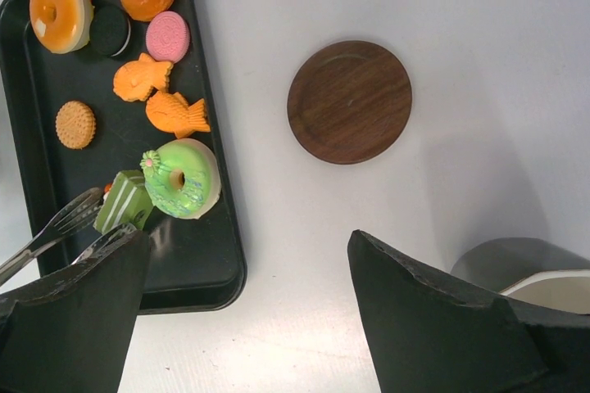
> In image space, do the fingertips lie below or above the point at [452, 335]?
above
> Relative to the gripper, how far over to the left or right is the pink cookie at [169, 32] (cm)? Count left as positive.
7.1
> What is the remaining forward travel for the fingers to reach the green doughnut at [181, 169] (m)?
0.116
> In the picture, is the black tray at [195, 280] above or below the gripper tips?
below
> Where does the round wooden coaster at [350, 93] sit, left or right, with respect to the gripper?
right
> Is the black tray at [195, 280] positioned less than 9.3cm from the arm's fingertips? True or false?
false
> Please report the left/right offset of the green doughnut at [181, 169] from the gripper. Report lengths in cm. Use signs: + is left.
5.6
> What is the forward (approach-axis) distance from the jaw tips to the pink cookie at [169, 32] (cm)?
22.3
